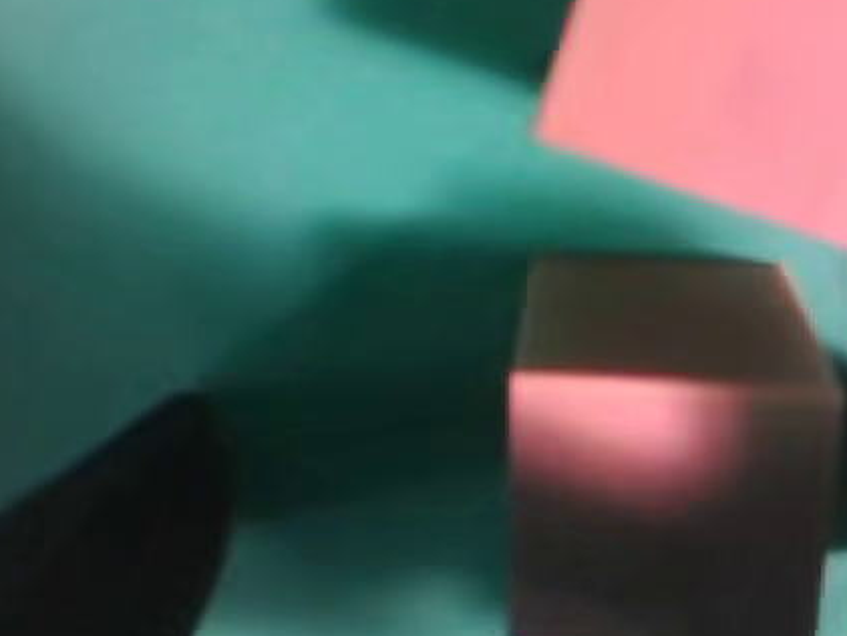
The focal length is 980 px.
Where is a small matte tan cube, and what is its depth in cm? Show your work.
Position in the image: (676, 401)
Opposite edges: (510, 447), (836, 464)
Size in pixels = √((836 − 510)² + (464 − 447)²) = 326 px
True size ≈ 2.9 cm
Depth = focal length × true size / size in pixels = 980 × 2.9 / 326 = 8.7 cm
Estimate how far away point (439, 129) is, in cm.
11.1
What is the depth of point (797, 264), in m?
0.115
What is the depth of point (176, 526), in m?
0.103
